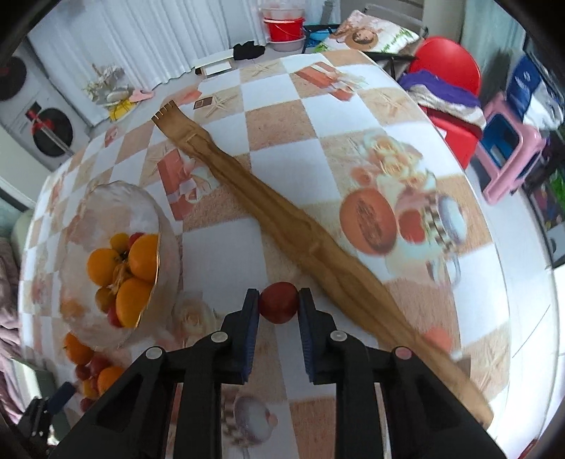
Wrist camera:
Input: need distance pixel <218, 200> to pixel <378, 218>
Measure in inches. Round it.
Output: 5 in
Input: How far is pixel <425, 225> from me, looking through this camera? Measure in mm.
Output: 132 mm
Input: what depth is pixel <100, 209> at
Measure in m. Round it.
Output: 0.14 m
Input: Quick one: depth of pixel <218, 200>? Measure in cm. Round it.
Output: 17 cm
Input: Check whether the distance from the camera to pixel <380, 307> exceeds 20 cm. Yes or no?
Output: no
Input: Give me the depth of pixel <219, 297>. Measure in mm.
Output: 142 mm
